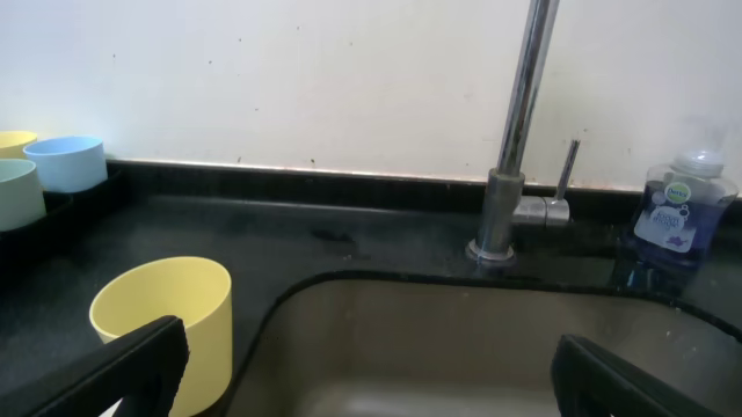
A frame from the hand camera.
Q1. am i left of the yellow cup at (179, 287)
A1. no

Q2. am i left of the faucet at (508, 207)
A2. yes

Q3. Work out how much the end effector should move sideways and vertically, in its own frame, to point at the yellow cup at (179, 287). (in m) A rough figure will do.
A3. 0.14 meters to the left; 0.10 meters down

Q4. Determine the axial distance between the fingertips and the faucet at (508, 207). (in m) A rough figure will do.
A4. roughly 0.28 meters

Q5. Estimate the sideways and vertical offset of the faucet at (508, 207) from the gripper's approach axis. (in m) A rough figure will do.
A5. 0.14 meters to the right; 0.11 meters down

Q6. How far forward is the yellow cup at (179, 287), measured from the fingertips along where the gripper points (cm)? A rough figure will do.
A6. roughly 14 centimeters

